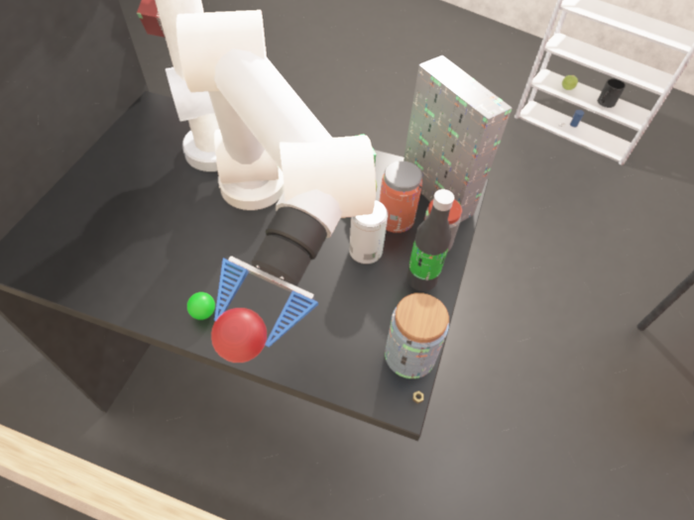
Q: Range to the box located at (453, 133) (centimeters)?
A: Approx. 93.8 cm.
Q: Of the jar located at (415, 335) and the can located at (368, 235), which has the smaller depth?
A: The jar.
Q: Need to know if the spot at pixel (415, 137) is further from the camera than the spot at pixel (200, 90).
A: Yep.
